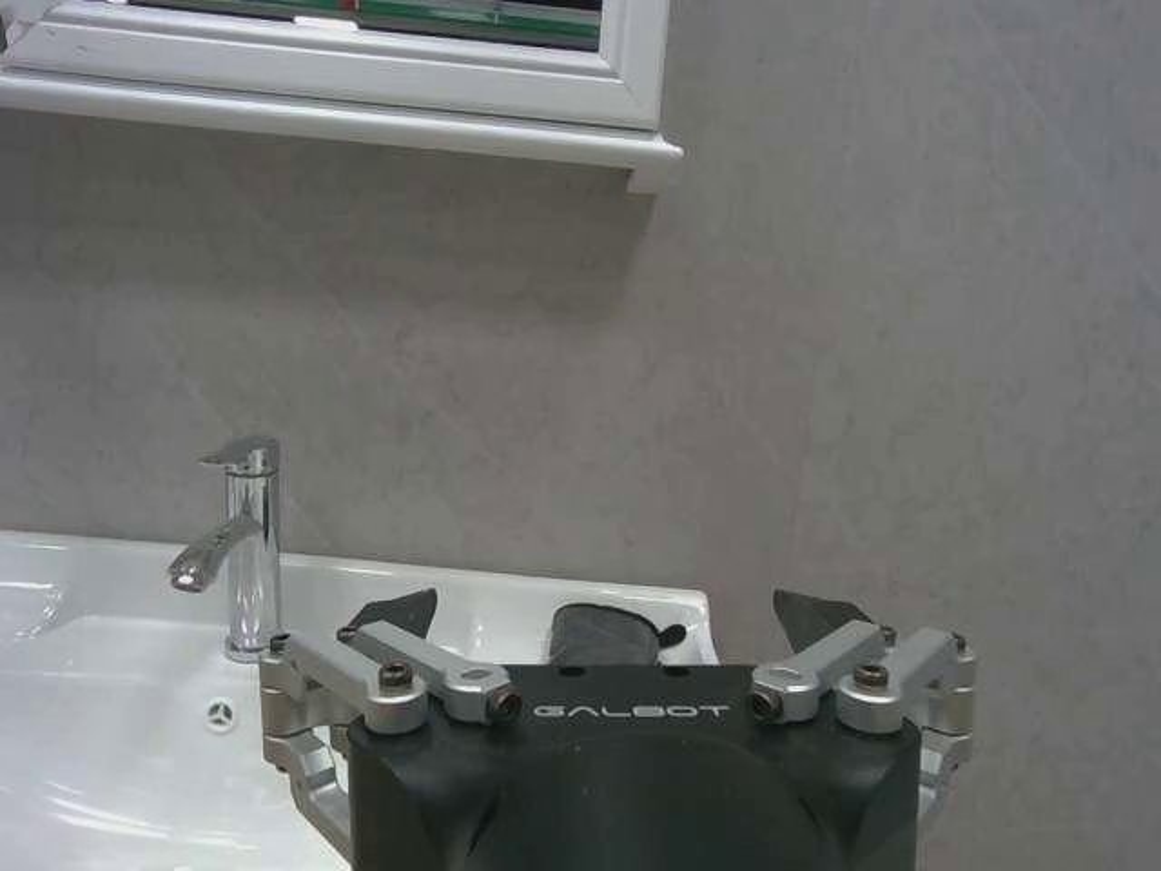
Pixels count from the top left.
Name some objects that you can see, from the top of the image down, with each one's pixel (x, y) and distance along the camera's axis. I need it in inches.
- white wall cabinet: [311, 77], 19.9 in
- chrome faucet: [249, 543], 23.1 in
- white sink: [129, 739], 22.1 in

